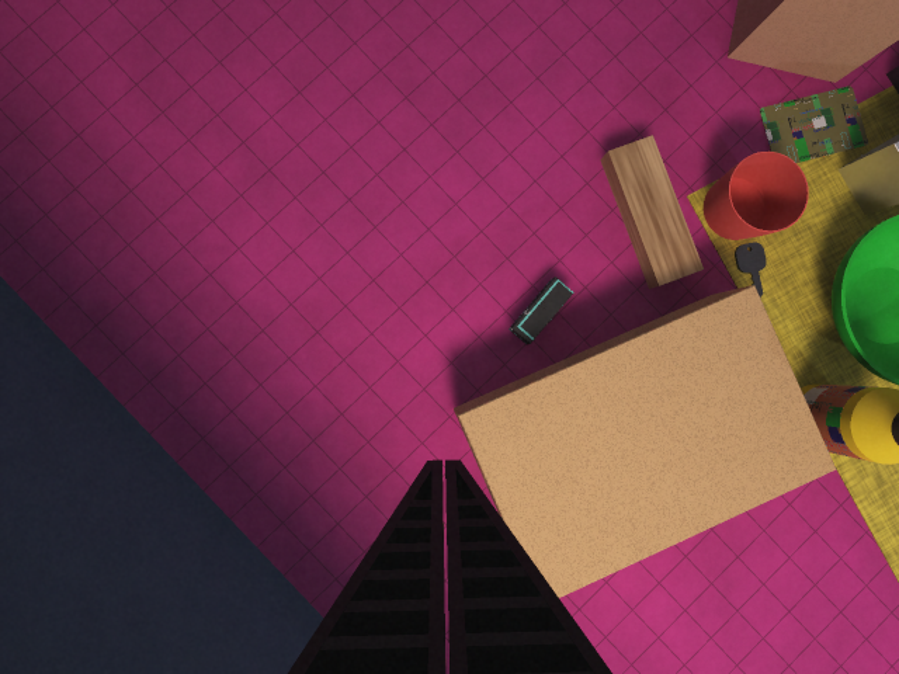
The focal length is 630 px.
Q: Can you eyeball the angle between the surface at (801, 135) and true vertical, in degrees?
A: 90°
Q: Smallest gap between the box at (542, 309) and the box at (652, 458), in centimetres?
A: 2.4 cm
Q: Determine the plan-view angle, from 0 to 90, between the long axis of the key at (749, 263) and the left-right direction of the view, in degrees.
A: 79°
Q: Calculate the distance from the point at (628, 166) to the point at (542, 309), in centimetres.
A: 13.7 cm
